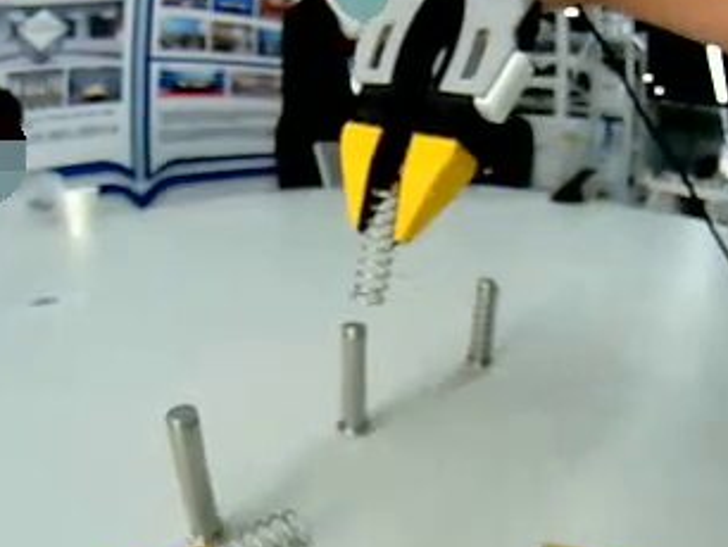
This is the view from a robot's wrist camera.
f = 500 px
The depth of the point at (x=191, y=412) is 15.6 centimetres.
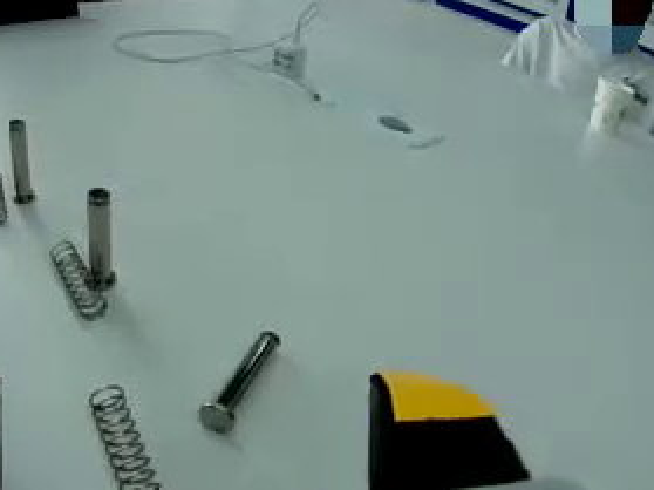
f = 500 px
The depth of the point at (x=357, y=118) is 52.9 centimetres.
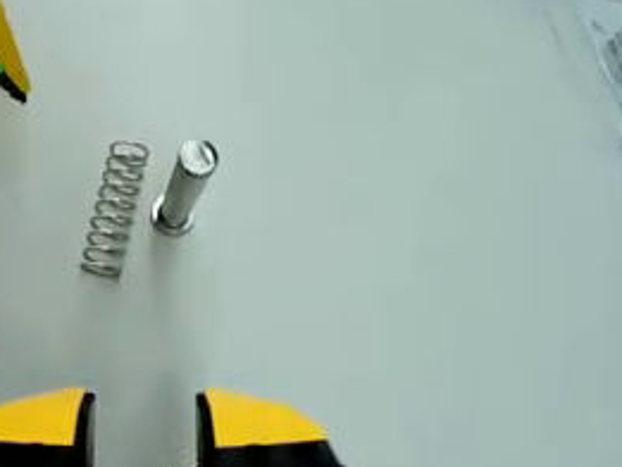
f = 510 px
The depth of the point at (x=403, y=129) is 24.9 centimetres.
